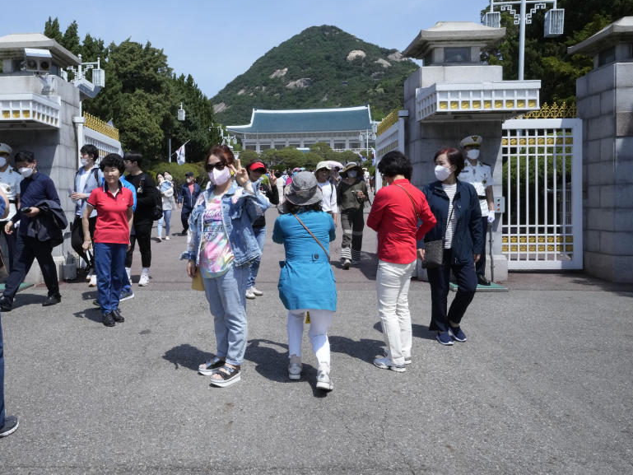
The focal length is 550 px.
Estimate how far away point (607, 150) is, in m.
7.957
